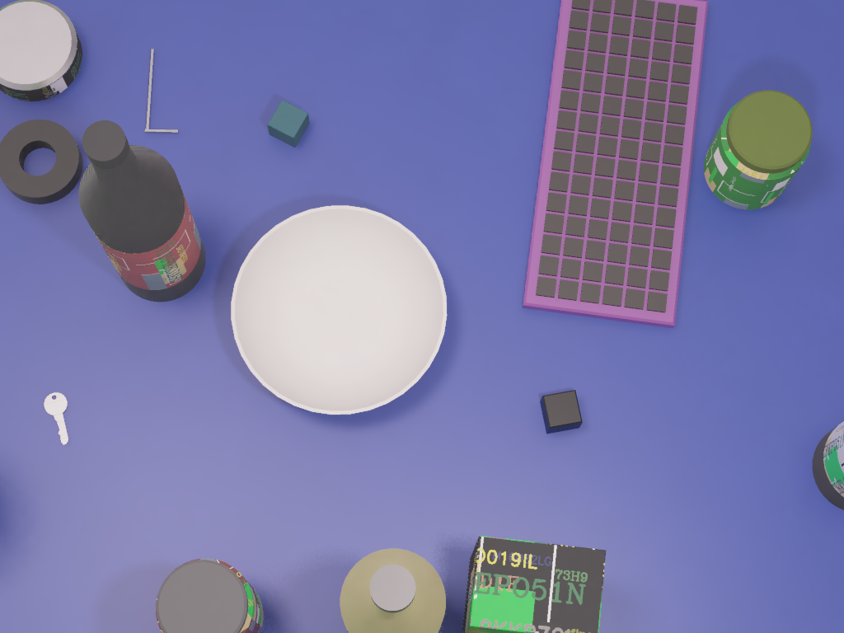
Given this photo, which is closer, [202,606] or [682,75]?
[202,606]

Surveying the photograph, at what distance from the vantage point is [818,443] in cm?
144.3

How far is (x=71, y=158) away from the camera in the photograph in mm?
1479

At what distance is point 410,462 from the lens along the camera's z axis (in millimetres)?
1439

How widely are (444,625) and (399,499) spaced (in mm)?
110

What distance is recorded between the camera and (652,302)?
1458 mm

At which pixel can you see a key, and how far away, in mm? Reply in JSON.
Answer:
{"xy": [58, 413], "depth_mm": 1441}

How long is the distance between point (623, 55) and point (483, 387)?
1.058 ft

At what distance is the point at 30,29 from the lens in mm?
1490

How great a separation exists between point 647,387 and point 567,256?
0.131 meters

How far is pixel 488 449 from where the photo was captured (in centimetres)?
144.3

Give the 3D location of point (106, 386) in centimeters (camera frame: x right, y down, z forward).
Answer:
(-26.7, 6.0, 145.1)

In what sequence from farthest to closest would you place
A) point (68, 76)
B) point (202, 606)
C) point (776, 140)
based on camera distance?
point (68, 76) → point (776, 140) → point (202, 606)

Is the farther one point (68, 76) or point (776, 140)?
point (68, 76)

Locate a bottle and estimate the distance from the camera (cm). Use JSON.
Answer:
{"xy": [392, 594], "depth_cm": 111.4}

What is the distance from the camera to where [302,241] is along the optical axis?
145.7cm

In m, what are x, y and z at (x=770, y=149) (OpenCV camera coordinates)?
(0.283, -0.136, 1.396)

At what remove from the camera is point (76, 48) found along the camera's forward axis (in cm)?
149.1

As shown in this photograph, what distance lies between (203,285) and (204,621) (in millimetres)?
322
